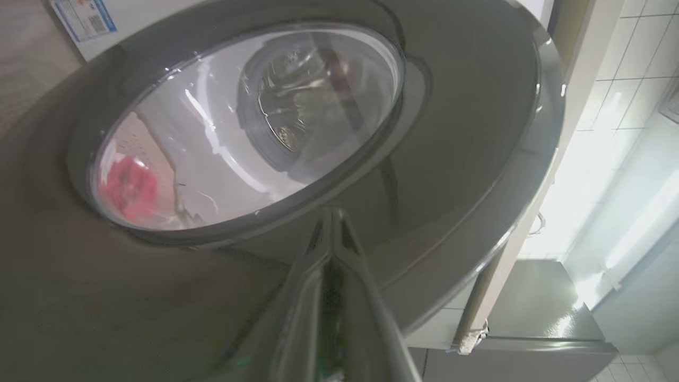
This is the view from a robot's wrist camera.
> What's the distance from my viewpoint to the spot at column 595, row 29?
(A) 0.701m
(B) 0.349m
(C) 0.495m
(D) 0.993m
(B)
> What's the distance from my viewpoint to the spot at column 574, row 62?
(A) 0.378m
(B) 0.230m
(A)
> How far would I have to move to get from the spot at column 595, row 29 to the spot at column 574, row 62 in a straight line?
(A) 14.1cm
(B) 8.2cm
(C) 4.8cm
(C)
